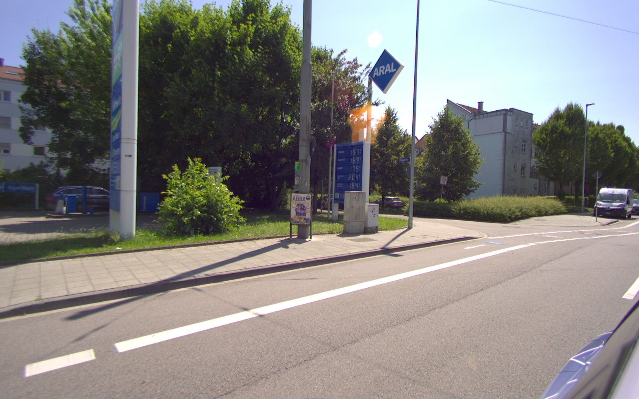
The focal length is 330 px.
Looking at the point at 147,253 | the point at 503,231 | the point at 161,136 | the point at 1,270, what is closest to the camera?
the point at 1,270

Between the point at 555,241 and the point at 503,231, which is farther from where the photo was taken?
the point at 503,231

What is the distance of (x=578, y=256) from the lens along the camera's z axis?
857 cm

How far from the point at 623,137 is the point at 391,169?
3084cm

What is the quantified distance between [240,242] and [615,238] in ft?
45.4

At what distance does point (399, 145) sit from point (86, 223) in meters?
29.5

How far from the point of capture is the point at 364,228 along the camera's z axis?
11.5 m

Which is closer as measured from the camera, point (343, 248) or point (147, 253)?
point (147, 253)

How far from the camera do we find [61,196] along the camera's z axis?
15.5 m

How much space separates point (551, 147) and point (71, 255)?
39028 millimetres

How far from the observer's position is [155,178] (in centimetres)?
2360

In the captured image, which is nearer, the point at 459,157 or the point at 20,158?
the point at 459,157

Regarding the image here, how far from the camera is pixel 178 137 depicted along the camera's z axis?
16226 millimetres

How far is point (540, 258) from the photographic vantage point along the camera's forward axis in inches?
320

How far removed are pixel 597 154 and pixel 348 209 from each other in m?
37.8

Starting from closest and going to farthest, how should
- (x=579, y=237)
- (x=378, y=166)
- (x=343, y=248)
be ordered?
(x=343, y=248) < (x=579, y=237) < (x=378, y=166)

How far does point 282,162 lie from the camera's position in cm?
1720

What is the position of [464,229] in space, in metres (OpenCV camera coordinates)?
(6.77, 1.48, 15.00)

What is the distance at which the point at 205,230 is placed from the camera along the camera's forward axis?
9.44 meters

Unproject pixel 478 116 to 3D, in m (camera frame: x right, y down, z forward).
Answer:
(19.94, -9.29, 40.42)

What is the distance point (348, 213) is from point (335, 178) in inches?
168

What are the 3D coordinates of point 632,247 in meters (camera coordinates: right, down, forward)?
(9.70, 1.53, 10.11)

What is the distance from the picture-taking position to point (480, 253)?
878 centimetres
